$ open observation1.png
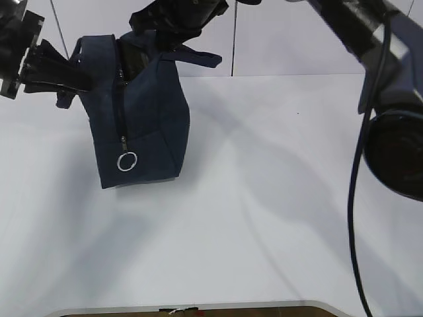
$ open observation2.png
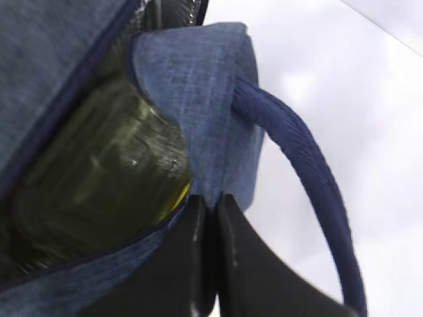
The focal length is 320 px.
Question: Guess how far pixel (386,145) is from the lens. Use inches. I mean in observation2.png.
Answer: Around 13.3 inches.

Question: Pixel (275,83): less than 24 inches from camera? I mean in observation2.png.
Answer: Yes.

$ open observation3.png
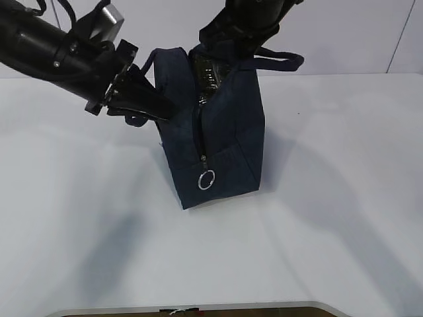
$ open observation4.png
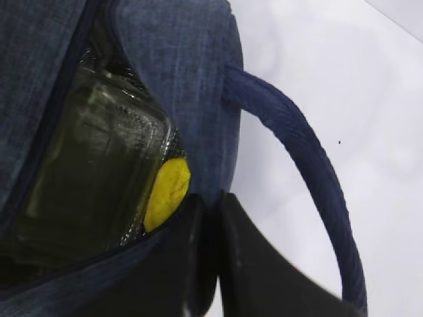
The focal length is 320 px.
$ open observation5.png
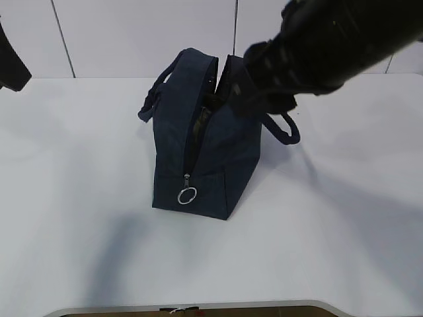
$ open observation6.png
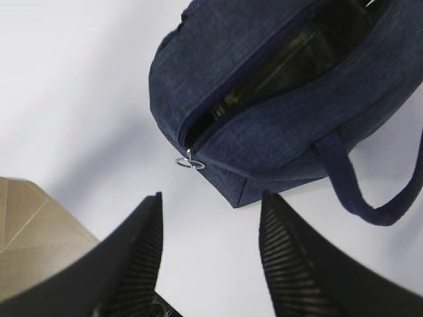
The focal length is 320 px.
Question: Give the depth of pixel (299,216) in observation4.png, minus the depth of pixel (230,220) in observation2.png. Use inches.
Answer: 10.1 inches.

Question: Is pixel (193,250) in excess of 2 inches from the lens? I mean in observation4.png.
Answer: Yes.

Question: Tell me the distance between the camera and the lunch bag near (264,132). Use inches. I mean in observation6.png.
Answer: Around 8.9 inches.

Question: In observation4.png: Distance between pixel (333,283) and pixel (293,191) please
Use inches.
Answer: Around 4.3 inches.

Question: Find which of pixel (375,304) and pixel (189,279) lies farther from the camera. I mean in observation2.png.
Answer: Pixel (375,304).

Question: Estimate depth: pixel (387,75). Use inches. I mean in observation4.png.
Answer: Around 15.3 inches.

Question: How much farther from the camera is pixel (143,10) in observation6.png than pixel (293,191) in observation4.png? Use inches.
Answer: 4.2 inches.

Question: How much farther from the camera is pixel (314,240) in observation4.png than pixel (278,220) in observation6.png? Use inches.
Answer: 10.2 inches.

